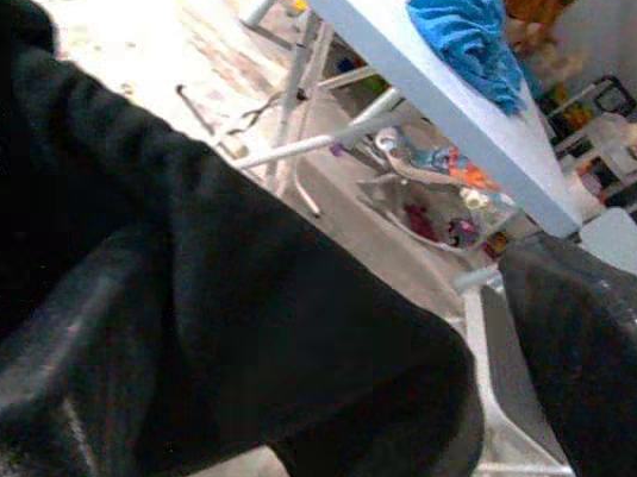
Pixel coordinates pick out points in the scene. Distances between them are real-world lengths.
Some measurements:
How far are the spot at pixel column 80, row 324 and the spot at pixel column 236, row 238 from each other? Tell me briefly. Close to 3.4 centimeters.
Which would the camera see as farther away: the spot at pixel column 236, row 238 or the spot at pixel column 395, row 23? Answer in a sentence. The spot at pixel column 395, row 23 sits farther back.
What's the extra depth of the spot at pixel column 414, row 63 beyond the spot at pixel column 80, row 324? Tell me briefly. Around 55.1 centimeters, I think.
